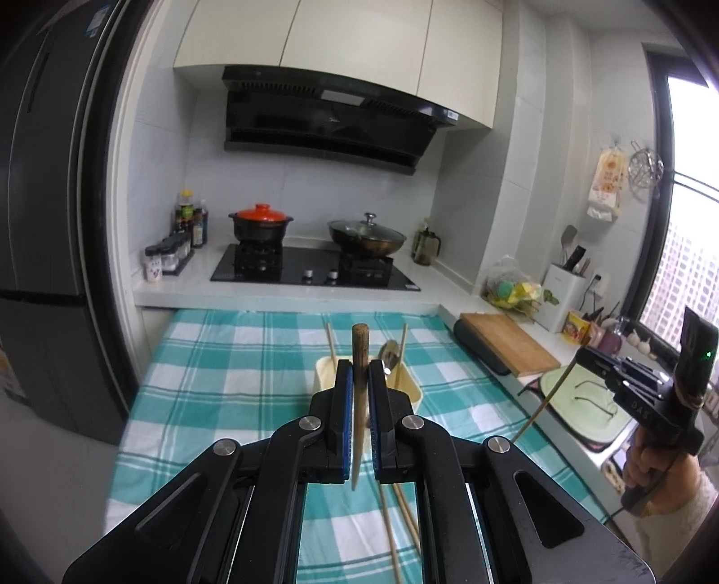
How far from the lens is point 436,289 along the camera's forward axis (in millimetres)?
1072

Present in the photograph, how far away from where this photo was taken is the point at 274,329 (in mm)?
715

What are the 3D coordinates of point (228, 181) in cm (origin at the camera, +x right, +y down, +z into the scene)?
(-57.7, -52.0, 106.8)

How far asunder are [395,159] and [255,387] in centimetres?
109.1

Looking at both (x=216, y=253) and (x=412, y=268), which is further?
(x=412, y=268)

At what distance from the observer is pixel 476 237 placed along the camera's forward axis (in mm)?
1063

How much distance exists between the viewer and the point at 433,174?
1.31 metres

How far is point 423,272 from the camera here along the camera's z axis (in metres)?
1.25

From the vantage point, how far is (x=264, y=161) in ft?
3.55

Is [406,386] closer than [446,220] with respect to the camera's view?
Yes

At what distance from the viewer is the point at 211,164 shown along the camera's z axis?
1009mm

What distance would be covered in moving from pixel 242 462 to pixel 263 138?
1.18 meters

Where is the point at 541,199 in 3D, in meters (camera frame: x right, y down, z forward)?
(0.754, -0.401, 0.905)

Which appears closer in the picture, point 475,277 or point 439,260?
point 475,277

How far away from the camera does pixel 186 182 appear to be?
3.285 feet

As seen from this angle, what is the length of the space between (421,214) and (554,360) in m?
1.00

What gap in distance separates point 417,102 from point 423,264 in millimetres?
787
